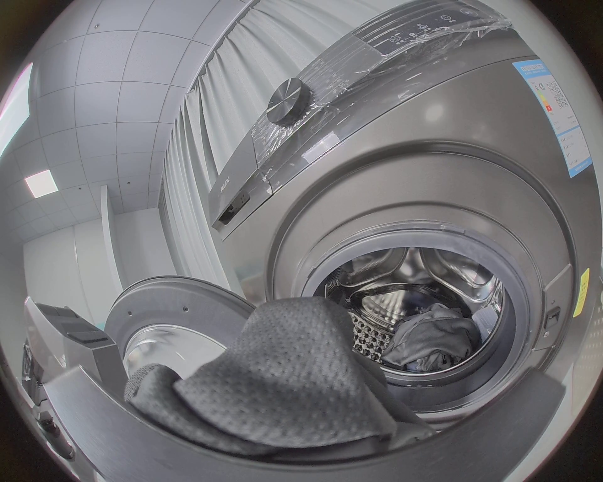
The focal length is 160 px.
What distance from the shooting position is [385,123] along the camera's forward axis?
0.120 m

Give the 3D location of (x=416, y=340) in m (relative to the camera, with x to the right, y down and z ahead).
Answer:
(0.231, 0.203, 0.254)

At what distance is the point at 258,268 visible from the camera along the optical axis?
0.300 meters

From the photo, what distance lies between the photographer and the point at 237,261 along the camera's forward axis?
34.6 cm

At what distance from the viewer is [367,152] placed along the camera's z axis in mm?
139

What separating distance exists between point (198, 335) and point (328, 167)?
1.098ft

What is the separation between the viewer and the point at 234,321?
0.253 meters

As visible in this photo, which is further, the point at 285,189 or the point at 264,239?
the point at 264,239

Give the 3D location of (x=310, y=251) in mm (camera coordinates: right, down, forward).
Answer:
(12, 16, 224)

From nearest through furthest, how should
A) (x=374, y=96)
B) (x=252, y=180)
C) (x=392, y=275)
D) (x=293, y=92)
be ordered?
1. (x=374, y=96)
2. (x=293, y=92)
3. (x=252, y=180)
4. (x=392, y=275)

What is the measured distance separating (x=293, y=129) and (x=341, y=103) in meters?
0.062

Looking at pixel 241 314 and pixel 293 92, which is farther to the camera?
pixel 241 314

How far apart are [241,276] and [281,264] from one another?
0.470ft

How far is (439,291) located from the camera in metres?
0.350

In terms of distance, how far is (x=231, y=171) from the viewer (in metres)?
0.291

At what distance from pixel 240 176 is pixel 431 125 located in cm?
27.4

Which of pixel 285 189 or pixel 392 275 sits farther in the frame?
pixel 392 275

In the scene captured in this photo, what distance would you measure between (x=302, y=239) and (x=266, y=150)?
13.7 centimetres

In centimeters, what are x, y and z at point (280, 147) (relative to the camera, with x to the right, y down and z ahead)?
(-2.7, -11.8, 19.0)

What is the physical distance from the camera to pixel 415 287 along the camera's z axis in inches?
15.38

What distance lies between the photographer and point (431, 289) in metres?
0.359

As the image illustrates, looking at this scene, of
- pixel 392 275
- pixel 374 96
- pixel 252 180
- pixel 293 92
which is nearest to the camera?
pixel 374 96

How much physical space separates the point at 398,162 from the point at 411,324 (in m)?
0.338
